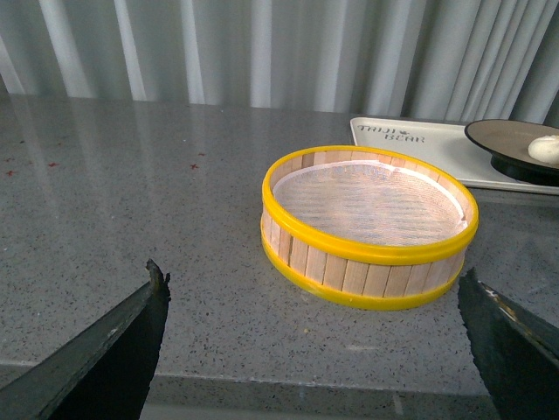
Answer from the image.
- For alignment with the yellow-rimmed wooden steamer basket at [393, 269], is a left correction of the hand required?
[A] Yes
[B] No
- [B] No
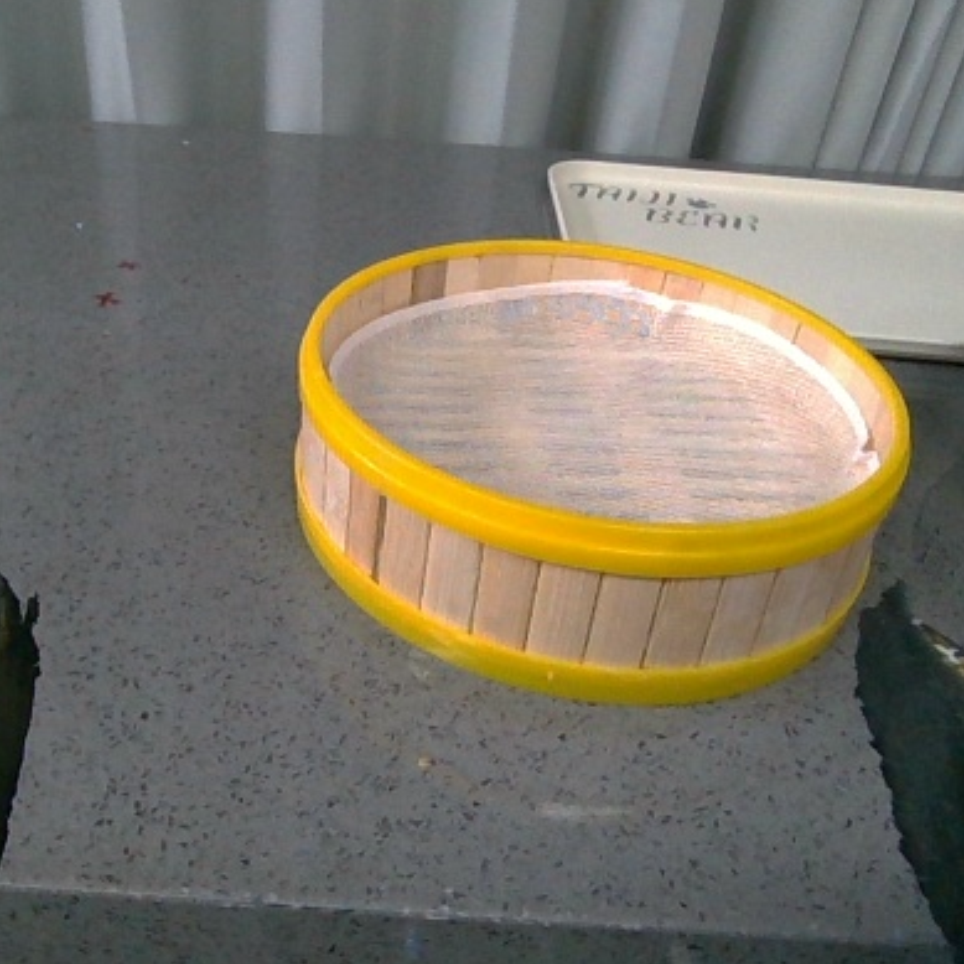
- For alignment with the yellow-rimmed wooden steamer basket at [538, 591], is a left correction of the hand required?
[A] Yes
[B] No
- [B] No
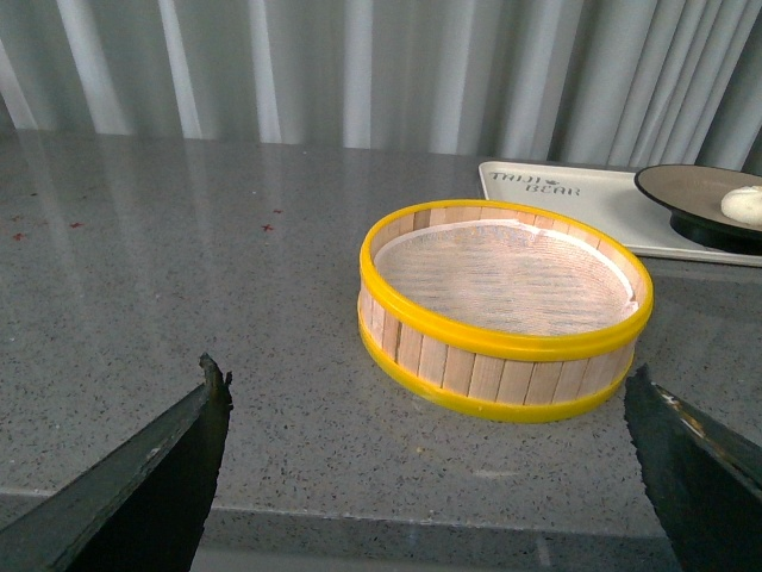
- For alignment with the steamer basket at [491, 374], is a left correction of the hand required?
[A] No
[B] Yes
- [A] No
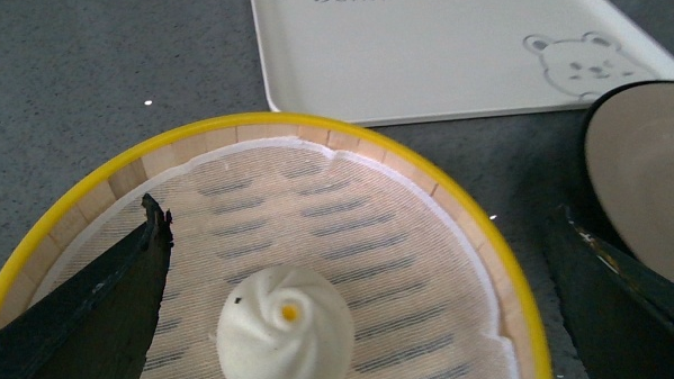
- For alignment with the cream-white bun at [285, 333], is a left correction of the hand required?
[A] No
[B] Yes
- [B] Yes
